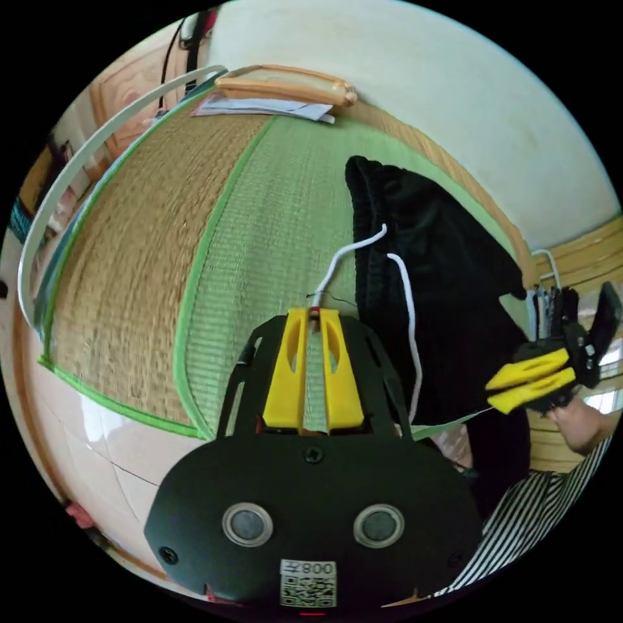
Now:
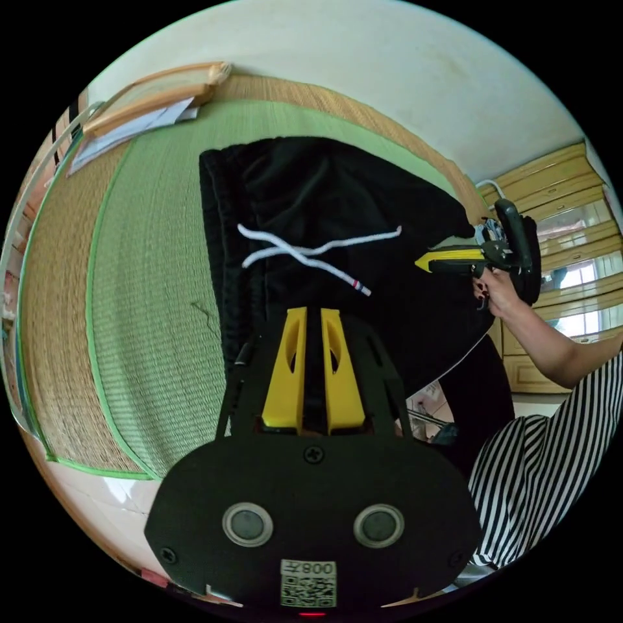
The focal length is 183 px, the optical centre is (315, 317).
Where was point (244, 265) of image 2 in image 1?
[387, 256]
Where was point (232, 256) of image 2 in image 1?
[378, 245]
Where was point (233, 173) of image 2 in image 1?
[379, 184]
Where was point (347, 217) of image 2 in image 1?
[448, 251]
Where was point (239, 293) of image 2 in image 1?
[381, 275]
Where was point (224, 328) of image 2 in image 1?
[363, 298]
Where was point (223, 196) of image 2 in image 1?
[375, 197]
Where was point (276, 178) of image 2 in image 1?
[406, 202]
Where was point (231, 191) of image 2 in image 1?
[379, 197]
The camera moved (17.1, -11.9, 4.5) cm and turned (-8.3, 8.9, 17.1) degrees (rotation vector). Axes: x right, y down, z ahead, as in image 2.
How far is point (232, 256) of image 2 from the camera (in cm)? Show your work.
Match in image 1: (378, 245)
Lens distortion: too large to triangulate
Depth by eye ≈ 30.0 cm
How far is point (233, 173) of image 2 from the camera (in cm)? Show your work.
Match in image 1: (379, 184)
Lens distortion: too large to triangulate
Depth by eye ≈ 30.4 cm
